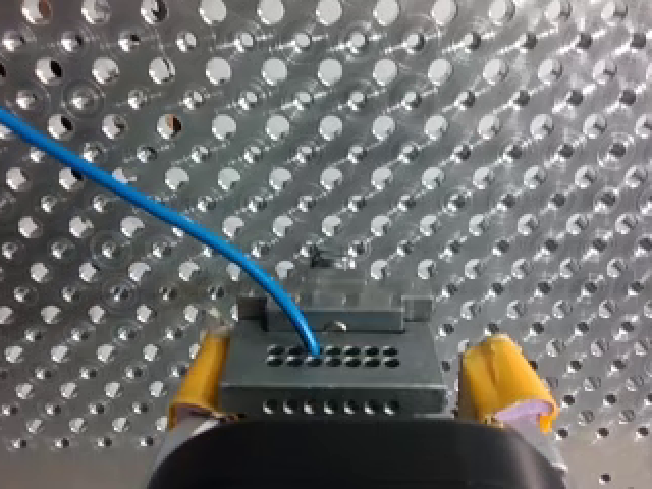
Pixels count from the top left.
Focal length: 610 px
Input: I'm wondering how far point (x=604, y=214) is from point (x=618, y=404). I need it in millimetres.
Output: 100
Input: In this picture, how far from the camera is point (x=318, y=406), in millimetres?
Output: 115
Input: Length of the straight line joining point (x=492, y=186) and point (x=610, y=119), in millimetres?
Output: 50
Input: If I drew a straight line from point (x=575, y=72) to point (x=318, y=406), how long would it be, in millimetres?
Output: 171
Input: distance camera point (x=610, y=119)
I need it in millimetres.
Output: 231
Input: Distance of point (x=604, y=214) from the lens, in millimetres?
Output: 247
